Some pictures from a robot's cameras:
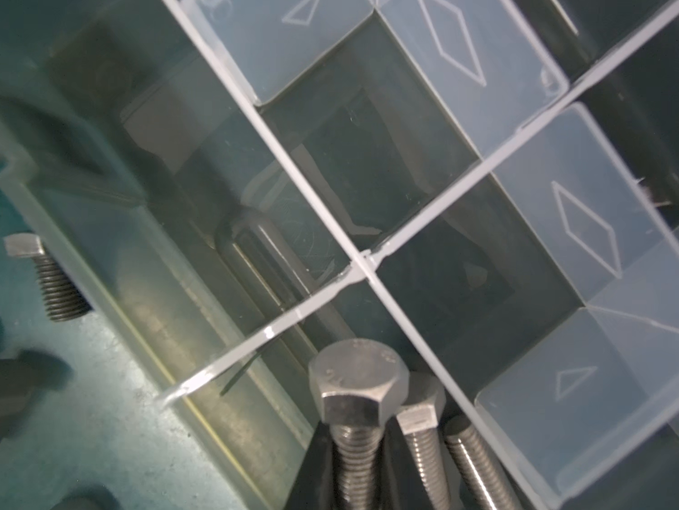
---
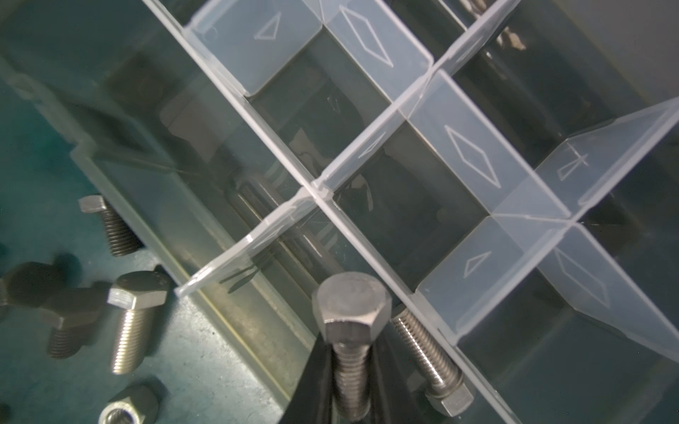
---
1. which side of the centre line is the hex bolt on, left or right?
left
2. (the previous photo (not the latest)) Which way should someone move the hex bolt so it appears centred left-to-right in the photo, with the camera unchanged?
right
